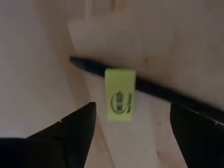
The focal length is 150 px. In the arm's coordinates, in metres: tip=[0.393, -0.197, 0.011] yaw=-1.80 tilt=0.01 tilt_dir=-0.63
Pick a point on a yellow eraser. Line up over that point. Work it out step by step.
Yellow eraser: at (120, 95)
Going straight down, the gripper lands at: (134, 103)
Error right in the picture ~ -0.011 m
Error up in the picture ~ 0.008 m
Picture right, in the arm's axes = (cos(yaw), sin(yaw)) = (cos(-1.80), sin(-1.80)) = (-0.227, -0.974)
Picture up, in the arm's axes = (-sin(yaw), cos(yaw)) = (0.974, -0.227)
Move = error right * picture right + error up * picture up = -0.011 * (-0.227, -0.974) + 0.008 * (0.974, -0.227) = (0.010, 0.009) m
New position = tip + move = (0.393, -0.197) + (0.010, 0.009) = (0.403, -0.188) m
Length of the move = sqrt(0.010**2 + 0.009**2) = 0.013 m
Lined up already (within 0.02 m)? 0.013 < 0.02, so yes
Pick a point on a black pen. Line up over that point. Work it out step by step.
Black pen: at (158, 91)
Going straight down, the gripper lands at: (134, 103)
Error right in the picture ~ 0.021 m
Error up in the picture ~ 0.008 m
Picture right, in the arm's axes = (cos(yaw), sin(yaw)) = (cos(-1.80), sin(-1.80)) = (-0.227, -0.974)
Picture up, in the arm's axes = (-sin(yaw), cos(yaw)) = (0.974, -0.227)
Move = error right * picture right + error up * picture up = 0.021 * (-0.227, -0.974) + 0.008 * (0.974, -0.227) = (0.003, -0.022) m
New position = tip + move = (0.393, -0.197) + (0.003, -0.022) = (0.396, -0.219) m
Length of the move = sqrt(0.003**2 + (-0.022)**2) = 0.022 m
Lined up already (within 0.02 m)? 0.022 >= 0.02, so no
